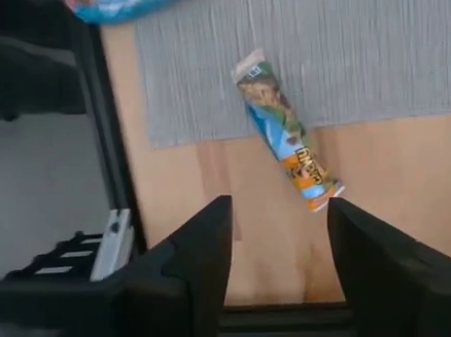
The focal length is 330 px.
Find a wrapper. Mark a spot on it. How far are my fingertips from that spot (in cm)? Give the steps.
Where the fingertips would meet: at (281, 206), depth ≈ 10.9 cm
Wrapper: at (279, 126), depth ≈ 25.1 cm
Ahead = object depth − fingertip depth = 25.1 − 10.9 = 14.2 cm
Right of the fingertips ≈ 1.2 cm
Down from the fingertips ≈ -3.7 cm
Distance = √(ahead² + right² + down²) = √(14.2² + 1.2² + (-3.7)²) = 14.7 cm
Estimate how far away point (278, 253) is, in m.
0.295
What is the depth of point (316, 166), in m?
0.258
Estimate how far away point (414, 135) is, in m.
0.253
